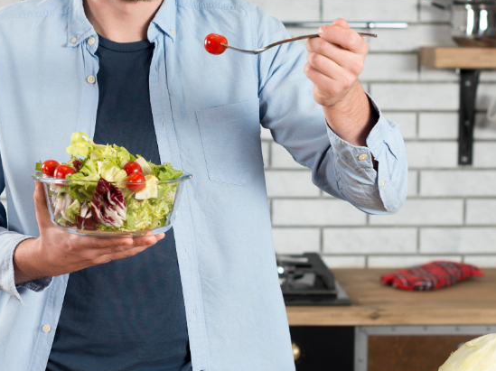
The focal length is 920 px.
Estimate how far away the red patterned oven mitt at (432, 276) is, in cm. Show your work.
Edge pixels: (380, 279), (483, 272)
True size ≈ 34.1 cm
Size in the image = sqrt((483 - 380)^2 + (279 - 272)^2) = 103 px
Depth = focal length * true size / size in the image = 920 * 34.1 / 103 = 304.6 cm
